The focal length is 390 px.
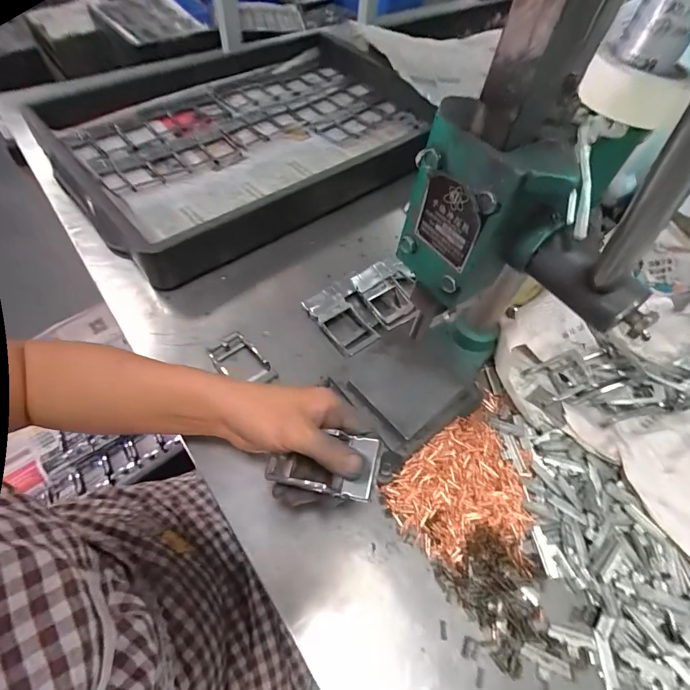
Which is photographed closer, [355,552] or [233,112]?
[355,552]

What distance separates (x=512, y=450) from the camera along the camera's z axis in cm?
35.3

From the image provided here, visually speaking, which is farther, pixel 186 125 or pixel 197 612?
pixel 186 125

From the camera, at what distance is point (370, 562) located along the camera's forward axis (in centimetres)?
30.6

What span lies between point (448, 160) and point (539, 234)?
2.24 inches

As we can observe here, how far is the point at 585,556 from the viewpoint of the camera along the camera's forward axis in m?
0.308

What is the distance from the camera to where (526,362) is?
0.418m

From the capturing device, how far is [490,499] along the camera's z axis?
1.074ft

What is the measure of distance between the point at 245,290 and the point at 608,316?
1.178 feet

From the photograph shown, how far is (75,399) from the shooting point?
1.016 ft

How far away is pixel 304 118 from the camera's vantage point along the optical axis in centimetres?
62.0

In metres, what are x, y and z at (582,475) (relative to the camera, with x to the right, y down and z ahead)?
(0.211, 0.116, 0.346)

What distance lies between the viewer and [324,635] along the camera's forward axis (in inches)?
10.95

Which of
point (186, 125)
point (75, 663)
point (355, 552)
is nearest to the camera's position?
point (75, 663)

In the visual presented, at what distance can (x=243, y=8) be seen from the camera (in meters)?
1.773

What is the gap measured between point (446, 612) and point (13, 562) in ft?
0.904

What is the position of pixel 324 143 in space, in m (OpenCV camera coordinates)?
(-0.031, -0.308, 0.596)

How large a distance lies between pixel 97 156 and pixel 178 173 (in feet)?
0.358

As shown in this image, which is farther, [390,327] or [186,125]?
[186,125]

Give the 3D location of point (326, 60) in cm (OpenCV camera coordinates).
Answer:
(-3.3, -50.5, 69.2)

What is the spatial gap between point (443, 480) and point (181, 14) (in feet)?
6.264

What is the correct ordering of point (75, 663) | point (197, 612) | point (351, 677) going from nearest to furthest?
point (75, 663)
point (351, 677)
point (197, 612)
